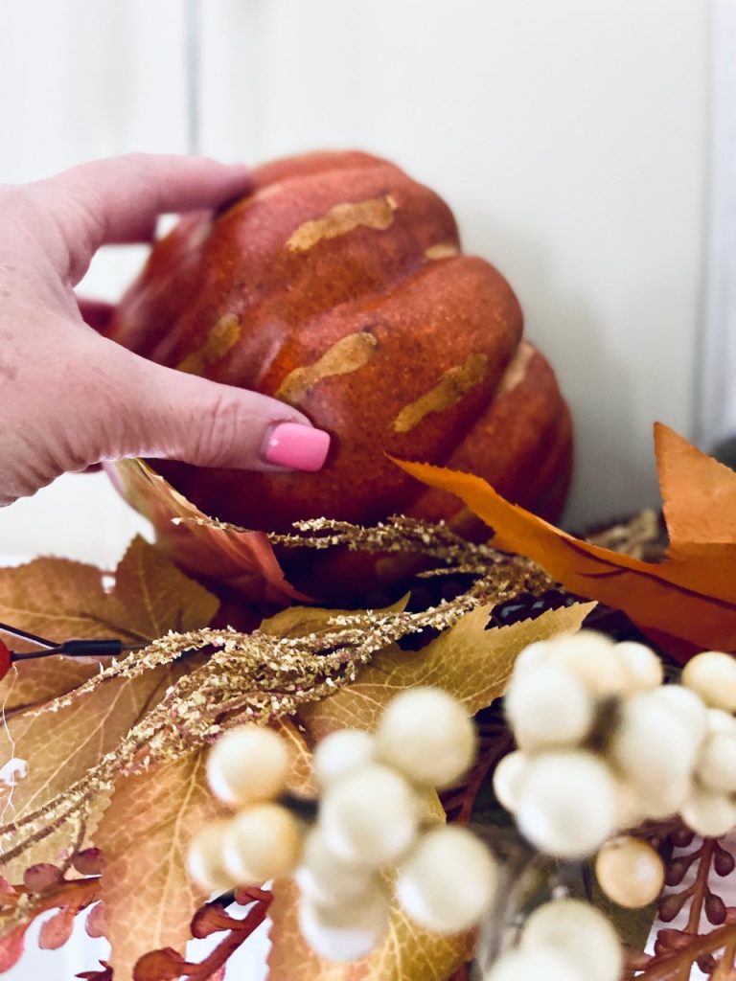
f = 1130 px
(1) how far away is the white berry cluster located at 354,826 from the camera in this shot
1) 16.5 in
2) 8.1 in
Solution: 2
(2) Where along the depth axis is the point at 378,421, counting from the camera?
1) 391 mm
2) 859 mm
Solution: 1
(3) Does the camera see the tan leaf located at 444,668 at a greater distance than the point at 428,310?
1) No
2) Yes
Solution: 1
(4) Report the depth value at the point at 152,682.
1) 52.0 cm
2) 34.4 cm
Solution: 2
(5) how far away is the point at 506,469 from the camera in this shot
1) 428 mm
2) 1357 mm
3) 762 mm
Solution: 1
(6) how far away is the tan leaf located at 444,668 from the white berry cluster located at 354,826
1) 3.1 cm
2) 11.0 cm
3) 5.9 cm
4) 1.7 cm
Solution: 2
